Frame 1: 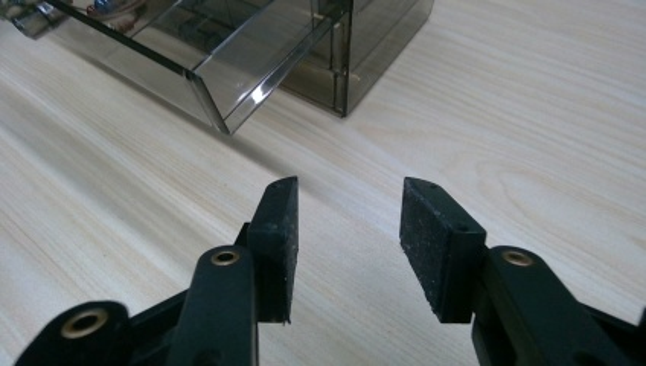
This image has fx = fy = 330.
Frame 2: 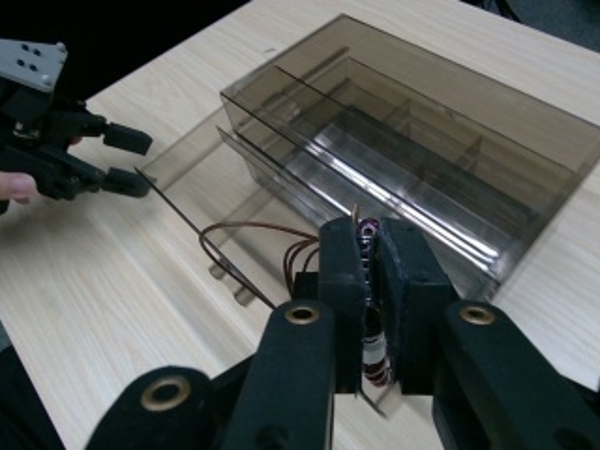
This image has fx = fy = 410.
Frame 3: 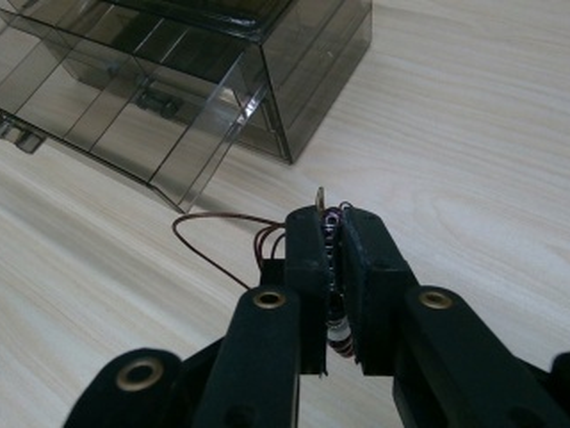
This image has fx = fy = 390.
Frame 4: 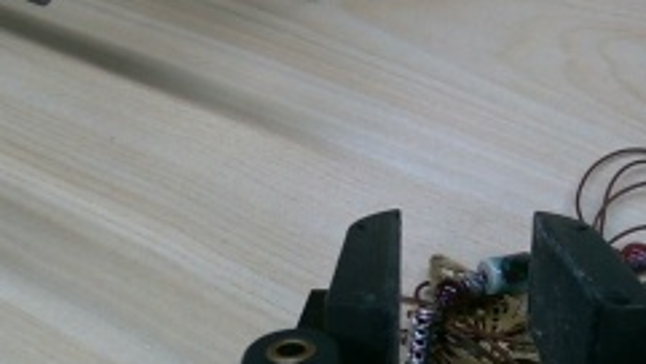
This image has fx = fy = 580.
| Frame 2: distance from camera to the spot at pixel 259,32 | 525 mm |
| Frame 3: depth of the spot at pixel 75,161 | 316 mm |
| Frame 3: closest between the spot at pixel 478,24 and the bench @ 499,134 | the bench @ 499,134 |
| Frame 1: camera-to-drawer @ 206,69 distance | 102 mm |
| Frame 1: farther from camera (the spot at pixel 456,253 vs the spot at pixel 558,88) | the spot at pixel 558,88 |
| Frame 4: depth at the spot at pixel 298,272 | 162 mm |
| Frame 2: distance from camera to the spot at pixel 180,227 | 378 mm |
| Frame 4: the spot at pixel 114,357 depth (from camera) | 160 mm |
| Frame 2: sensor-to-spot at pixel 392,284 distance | 83 mm |
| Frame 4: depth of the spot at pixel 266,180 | 178 mm |
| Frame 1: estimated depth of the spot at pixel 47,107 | 227 mm |
